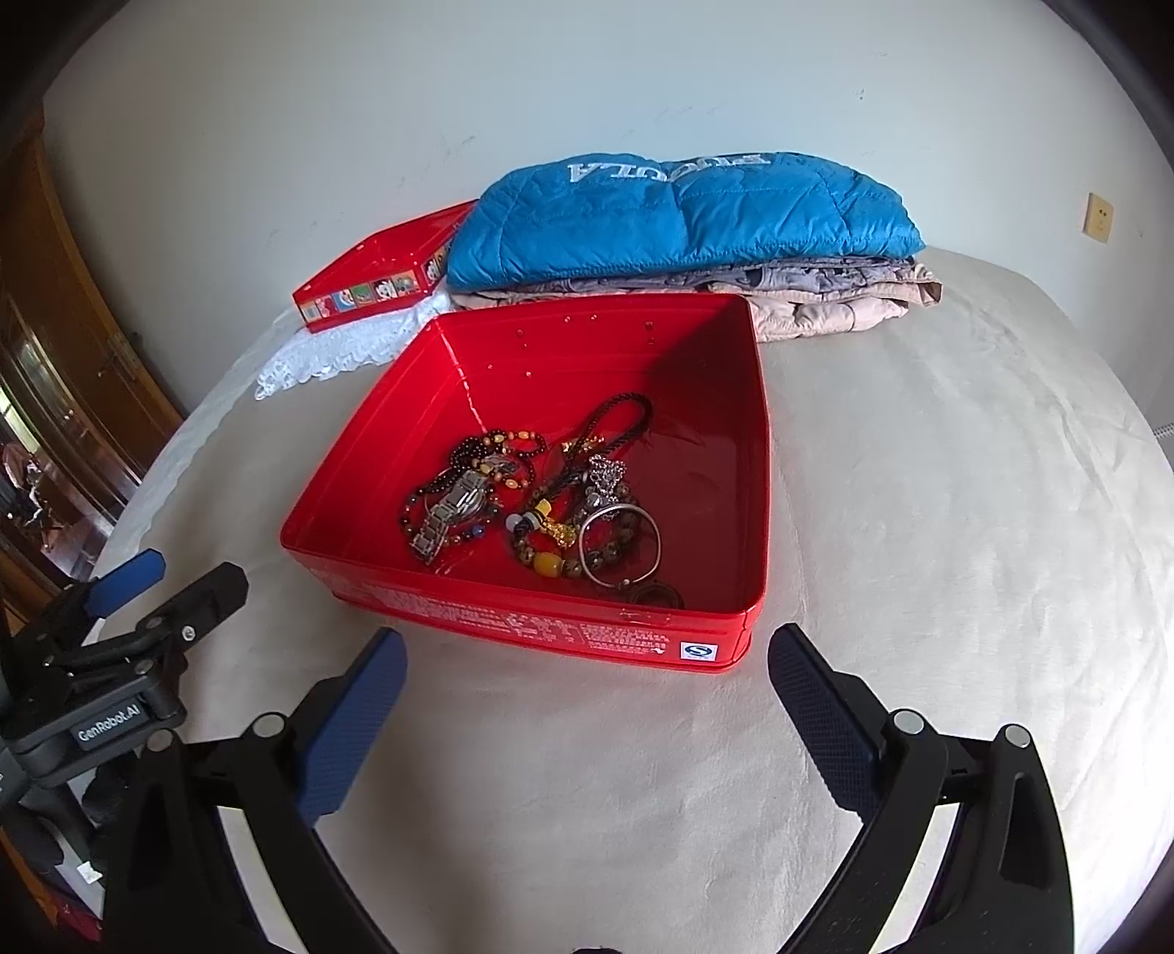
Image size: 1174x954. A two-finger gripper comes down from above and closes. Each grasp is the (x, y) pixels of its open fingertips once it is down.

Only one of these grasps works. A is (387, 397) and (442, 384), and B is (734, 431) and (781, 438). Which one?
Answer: B

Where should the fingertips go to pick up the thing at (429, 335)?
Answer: [[452, 650], [473, 572]]

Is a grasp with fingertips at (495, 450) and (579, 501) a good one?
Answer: No

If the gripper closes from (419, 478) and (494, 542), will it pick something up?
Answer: No

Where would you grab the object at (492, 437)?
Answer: [[442, 462], [506, 520]]

